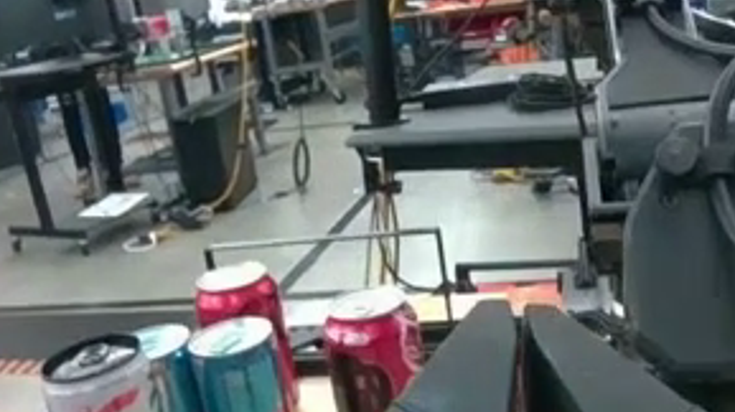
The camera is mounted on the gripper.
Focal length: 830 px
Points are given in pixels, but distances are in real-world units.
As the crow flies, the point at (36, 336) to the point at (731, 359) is 348 centimetres.
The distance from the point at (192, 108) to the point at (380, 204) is 353 centimetres.
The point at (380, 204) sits 137 centimetres from the camera.
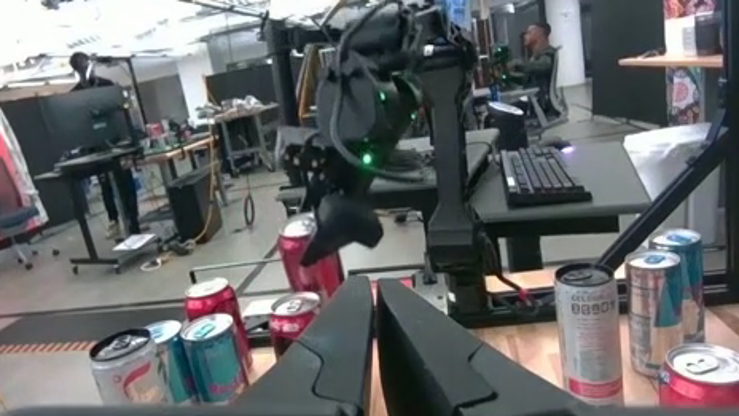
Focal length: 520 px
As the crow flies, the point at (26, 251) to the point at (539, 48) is 533 centimetres.
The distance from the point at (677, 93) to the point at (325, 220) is 410 centimetres.
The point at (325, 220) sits 49 centimetres from the camera.
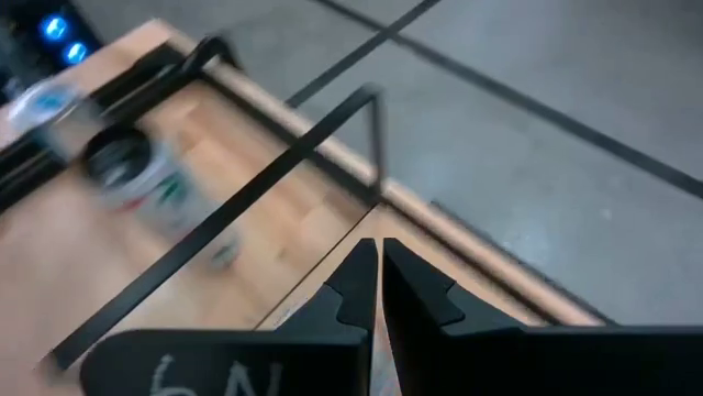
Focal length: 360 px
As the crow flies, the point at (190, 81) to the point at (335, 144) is 24 centimetres.
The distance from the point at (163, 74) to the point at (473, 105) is 132 centimetres.
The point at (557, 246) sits 116 centimetres from the camera.
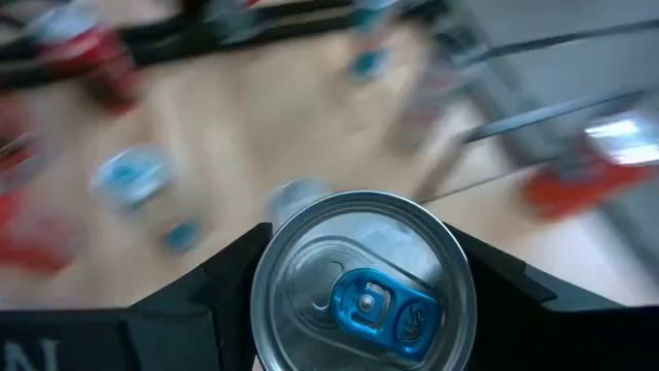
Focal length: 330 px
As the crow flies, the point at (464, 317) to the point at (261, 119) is 43 centimetres.
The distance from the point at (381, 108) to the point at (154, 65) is 34 centimetres.
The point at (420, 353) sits 7 centimetres from the camera.
